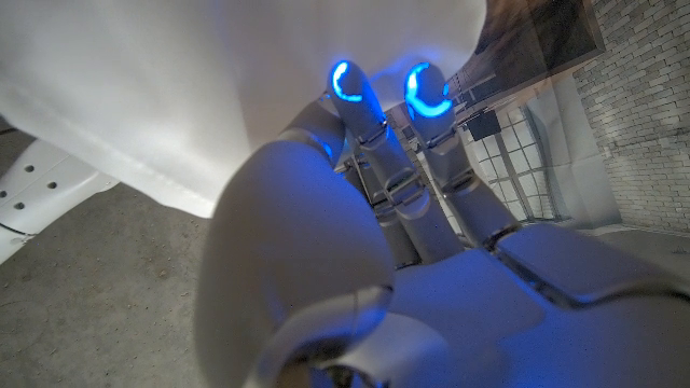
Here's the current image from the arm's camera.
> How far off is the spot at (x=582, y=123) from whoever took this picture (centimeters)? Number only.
46.6
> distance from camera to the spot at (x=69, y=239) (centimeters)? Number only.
67.1
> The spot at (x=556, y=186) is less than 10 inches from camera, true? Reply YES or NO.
NO.
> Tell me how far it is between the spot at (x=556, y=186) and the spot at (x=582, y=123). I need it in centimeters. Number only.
13.8
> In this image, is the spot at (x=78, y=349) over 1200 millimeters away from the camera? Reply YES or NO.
NO.
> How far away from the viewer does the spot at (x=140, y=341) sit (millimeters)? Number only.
711
